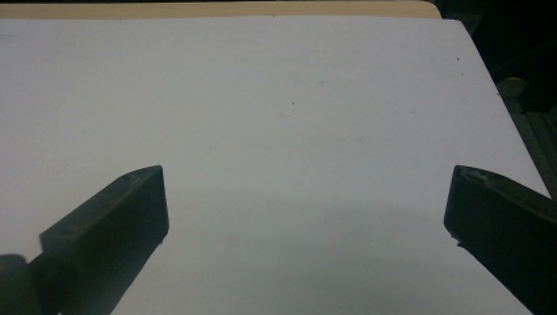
The camera is separated from pixel (421, 181) by 7 inches.
The camera is separated from pixel (220, 274) by 6 inches.
The camera is separated from pixel (304, 243) by 6 inches.
The camera is separated from pixel (530, 43) by 33 inches.
